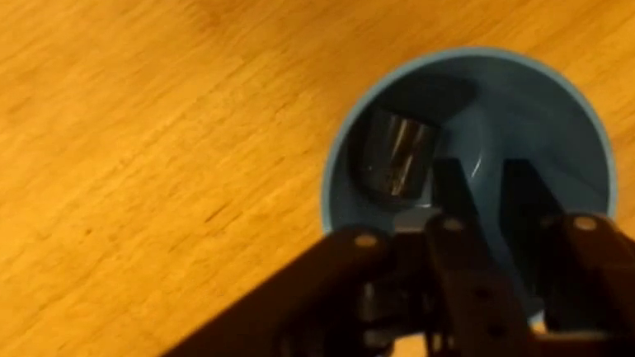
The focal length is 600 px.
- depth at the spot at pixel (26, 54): 22.7 cm
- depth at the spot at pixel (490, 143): 21.7 cm
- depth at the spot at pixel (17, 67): 22.8 cm
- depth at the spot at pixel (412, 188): 21.6 cm
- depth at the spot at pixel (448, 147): 22.3 cm
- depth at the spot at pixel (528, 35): 22.0 cm
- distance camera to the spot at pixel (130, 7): 22.2 cm
